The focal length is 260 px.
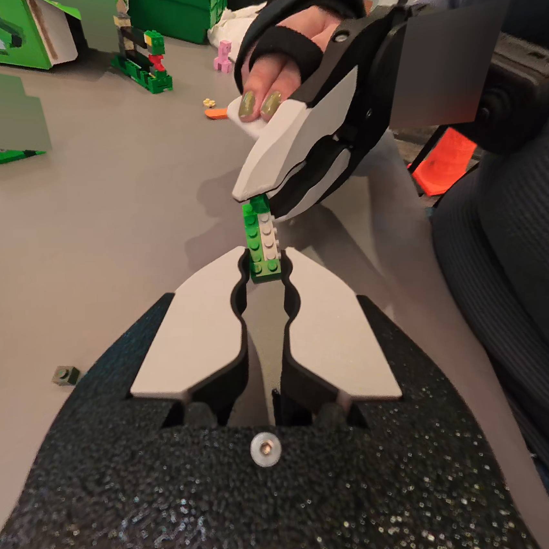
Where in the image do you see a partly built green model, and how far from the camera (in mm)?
(144, 59), 330 mm

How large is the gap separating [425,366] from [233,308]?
5.9 cm

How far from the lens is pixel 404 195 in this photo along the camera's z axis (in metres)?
0.322

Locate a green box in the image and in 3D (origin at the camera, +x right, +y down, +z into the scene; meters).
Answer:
[4,26], at (-0.300, -0.275, 0.267)

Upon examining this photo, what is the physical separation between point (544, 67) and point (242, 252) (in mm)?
169

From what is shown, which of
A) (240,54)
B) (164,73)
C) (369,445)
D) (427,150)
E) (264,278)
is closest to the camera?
(369,445)

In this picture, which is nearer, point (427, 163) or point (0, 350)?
point (0, 350)

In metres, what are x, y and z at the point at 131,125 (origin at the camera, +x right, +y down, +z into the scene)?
(-0.163, -0.170, 0.284)

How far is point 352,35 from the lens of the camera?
123 millimetres

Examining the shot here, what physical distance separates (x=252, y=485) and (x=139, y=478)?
20 millimetres

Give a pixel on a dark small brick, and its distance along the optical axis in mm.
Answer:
[65, 374], 132 mm

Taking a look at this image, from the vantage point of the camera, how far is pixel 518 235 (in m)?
0.178

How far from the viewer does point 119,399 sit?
0.198ft

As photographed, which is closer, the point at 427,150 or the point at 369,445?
the point at 369,445

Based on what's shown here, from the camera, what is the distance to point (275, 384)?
0.165m

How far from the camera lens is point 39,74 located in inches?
11.88

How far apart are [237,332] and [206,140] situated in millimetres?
289

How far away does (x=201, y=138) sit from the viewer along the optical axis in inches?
11.76

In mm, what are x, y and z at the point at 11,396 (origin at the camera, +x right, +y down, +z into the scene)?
(-136, 63, 130)

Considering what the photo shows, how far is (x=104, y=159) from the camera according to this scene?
9.57 inches

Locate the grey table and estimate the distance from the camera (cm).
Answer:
(104, 244), 19.2 cm
